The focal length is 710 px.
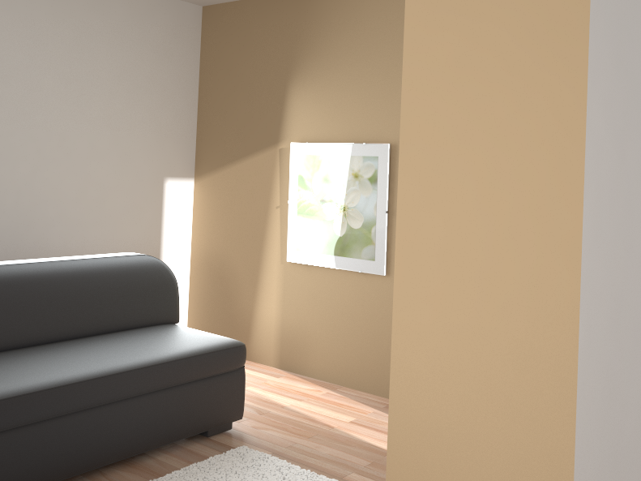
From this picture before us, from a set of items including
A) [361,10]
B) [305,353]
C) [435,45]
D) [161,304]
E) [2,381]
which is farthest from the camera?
[305,353]

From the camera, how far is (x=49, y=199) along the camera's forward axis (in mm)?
4636

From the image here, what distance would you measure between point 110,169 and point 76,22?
1014 millimetres

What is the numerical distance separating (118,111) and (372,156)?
6.08 ft

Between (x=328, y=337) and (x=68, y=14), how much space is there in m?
2.72

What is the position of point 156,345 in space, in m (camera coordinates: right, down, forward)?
(-0.81, 0.51, 3.62)

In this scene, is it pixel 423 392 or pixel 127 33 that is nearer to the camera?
pixel 423 392

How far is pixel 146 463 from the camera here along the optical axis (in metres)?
3.42

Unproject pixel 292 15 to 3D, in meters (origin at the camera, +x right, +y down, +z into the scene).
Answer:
(-0.20, -1.57, 4.85)

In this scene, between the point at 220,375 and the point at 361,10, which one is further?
the point at 361,10

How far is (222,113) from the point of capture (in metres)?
5.33

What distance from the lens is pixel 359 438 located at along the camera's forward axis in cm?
383

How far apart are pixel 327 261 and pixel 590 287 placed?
389 cm

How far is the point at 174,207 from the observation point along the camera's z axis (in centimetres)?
543

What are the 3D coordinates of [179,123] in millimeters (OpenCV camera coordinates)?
(-1073, -887, 5382)

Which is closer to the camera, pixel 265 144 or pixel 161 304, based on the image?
pixel 161 304

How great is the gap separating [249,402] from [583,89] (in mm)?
3768

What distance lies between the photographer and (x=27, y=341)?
347 centimetres

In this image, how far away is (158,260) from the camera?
4.25 meters

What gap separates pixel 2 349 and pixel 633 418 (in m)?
3.04

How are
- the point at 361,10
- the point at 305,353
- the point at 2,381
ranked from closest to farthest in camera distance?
the point at 2,381
the point at 361,10
the point at 305,353

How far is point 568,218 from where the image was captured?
0.82 metres

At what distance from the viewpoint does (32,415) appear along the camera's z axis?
9.54ft
